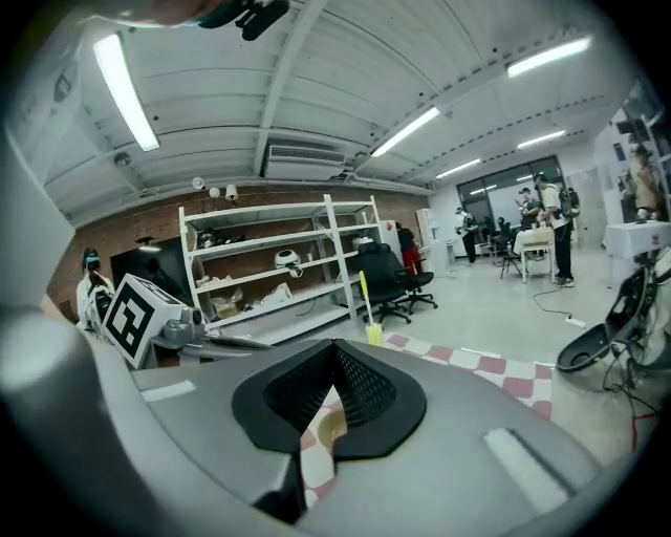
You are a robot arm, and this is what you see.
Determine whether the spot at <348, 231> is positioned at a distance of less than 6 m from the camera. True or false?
true

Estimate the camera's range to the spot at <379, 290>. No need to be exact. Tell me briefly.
2.1 m or so.

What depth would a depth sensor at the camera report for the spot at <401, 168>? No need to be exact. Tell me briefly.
Looks like 3.5 m.

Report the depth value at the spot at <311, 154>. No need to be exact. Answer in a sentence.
It's roughly 2.1 m from the lens.

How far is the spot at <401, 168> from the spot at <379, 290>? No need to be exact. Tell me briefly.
Roughly 3.3 m.

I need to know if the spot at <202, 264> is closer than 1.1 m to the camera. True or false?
false

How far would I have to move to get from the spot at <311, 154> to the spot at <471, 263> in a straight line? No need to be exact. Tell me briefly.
approx 4.7 m

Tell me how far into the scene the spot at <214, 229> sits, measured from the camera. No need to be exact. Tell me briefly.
Looks like 2.0 m.

